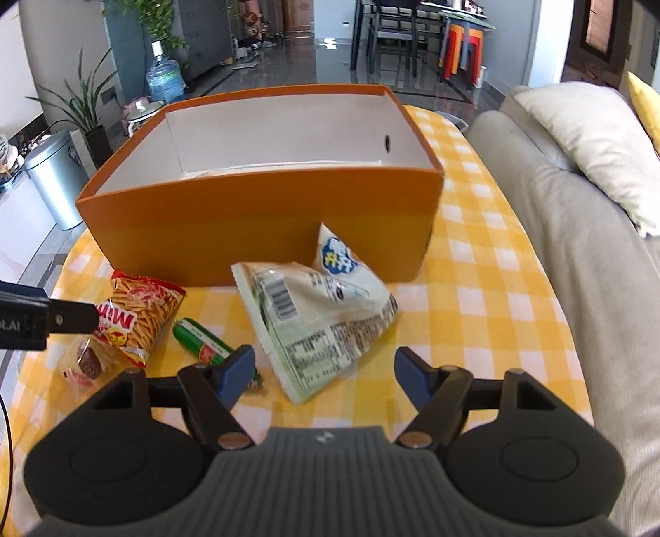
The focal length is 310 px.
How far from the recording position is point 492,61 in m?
1.815

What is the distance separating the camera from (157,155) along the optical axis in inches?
12.61

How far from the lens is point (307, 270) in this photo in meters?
0.195

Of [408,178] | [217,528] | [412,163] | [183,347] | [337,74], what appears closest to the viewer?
[217,528]

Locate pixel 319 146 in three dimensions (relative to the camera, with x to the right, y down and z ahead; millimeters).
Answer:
(-10, -172, 377)

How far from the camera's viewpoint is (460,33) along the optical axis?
1.640 metres

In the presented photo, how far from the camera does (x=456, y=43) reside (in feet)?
5.647

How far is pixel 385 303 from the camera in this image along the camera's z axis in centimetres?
20.0

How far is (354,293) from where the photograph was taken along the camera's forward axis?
0.190 m

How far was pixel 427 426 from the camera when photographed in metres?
0.062

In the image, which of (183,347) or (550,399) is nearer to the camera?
(550,399)

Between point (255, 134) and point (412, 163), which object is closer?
point (412, 163)

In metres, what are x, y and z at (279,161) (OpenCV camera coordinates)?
(-0.064, -0.158, 0.393)

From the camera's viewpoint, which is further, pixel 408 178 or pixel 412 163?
pixel 412 163

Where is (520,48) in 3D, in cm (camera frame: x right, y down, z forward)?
(136.6, -162.0, 138.3)

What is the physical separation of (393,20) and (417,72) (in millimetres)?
584

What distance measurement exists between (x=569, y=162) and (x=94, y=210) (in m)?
0.762

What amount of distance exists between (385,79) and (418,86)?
0.938 feet

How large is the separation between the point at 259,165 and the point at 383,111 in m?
0.178

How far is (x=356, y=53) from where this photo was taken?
232.9 centimetres

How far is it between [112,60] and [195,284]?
90.41 inches

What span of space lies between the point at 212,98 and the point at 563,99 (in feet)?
2.072

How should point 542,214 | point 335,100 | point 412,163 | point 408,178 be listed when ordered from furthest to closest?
point 542,214 → point 335,100 → point 412,163 → point 408,178
